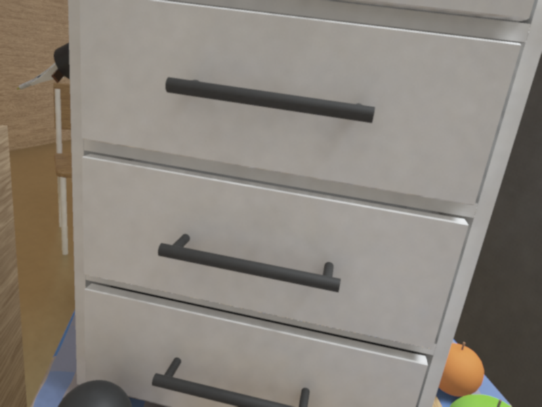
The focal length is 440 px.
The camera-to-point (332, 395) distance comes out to 15.8 inches.
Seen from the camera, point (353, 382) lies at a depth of 15.5 inches.
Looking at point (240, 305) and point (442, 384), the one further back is point (442, 384).
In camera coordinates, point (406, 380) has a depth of 15.1 inches.
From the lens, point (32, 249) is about 92.7 inches away.
